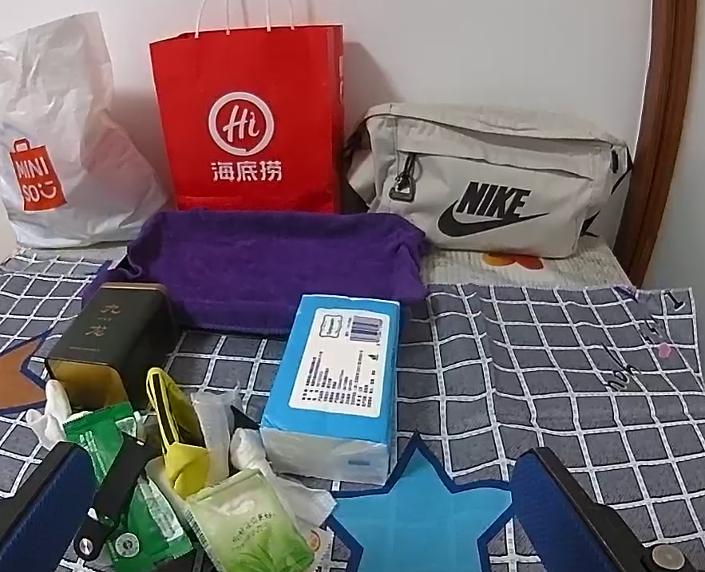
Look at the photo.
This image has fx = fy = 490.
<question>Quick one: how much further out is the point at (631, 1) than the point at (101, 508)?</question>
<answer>302 mm.</answer>
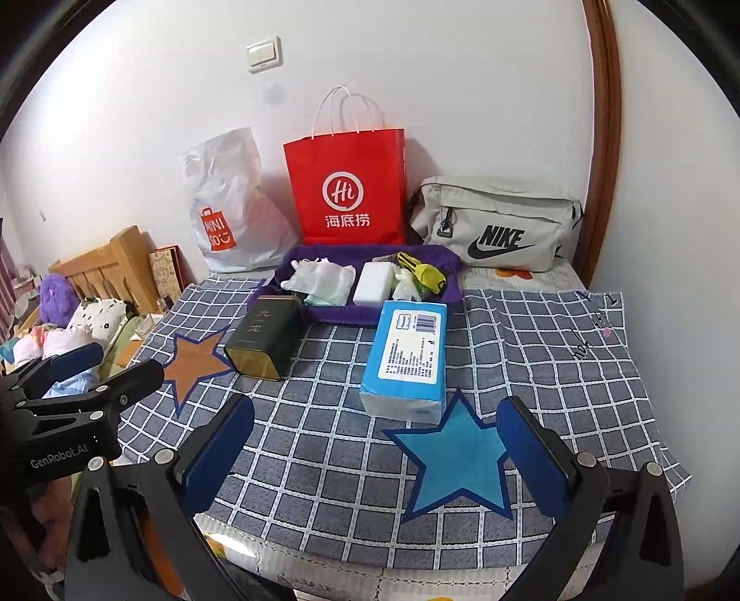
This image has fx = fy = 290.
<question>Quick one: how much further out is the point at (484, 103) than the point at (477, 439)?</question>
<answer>179 mm.</answer>
